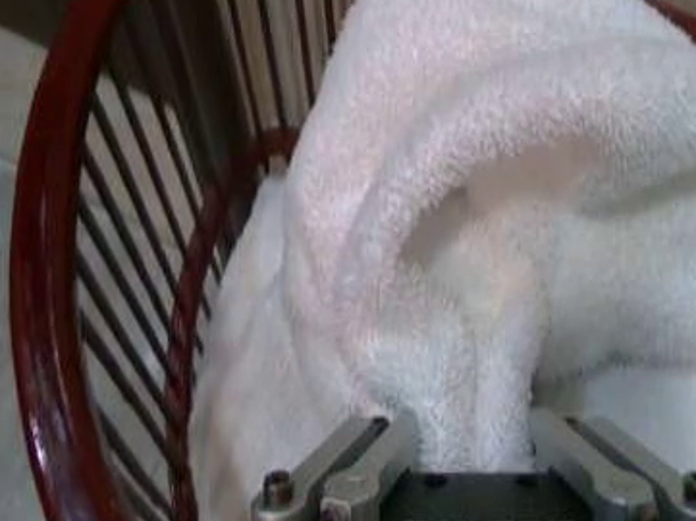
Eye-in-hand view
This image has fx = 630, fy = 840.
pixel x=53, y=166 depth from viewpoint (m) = 0.216
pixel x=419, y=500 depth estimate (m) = 0.142
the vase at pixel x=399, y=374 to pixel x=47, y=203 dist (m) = can't see any vase
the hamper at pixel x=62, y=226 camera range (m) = 0.208
